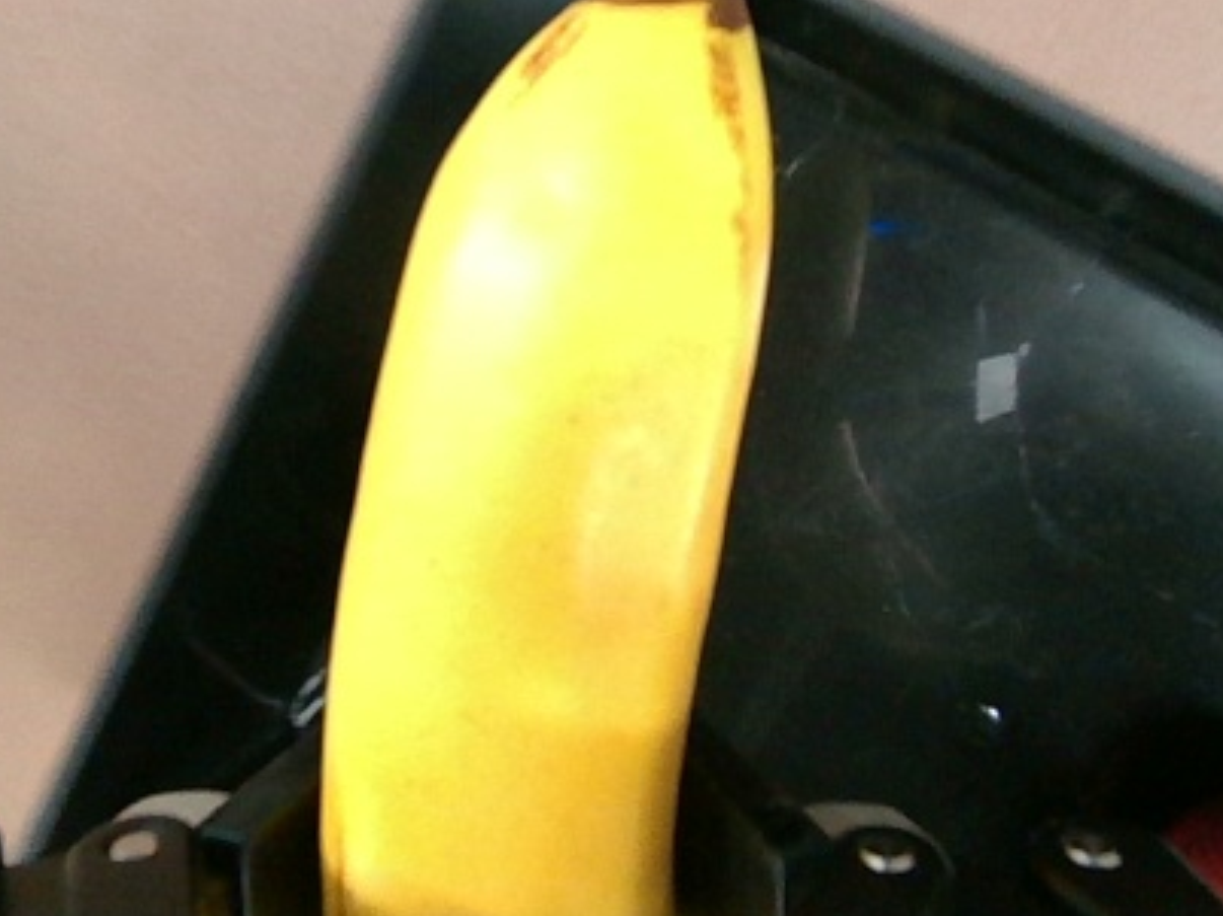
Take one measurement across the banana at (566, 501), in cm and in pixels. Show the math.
Physical span ~ 3.3 cm
Edge pixels: (361, 484), (725, 515)
Apparent span = sqrt((725 - 361)**2 + (515 - 484)**2) = 365 px
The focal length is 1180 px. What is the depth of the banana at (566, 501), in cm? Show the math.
Distance = focal length * physical span / apparent span = 1180 * 3.3 / 365 = 10.7 cm
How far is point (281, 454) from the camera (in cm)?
31.9
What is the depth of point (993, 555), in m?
0.271
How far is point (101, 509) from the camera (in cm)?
33.7
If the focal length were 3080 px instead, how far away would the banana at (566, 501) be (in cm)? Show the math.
Distance = focal length * physical span / apparent span = 3080 * 3.3 / 365 = 27.8 cm
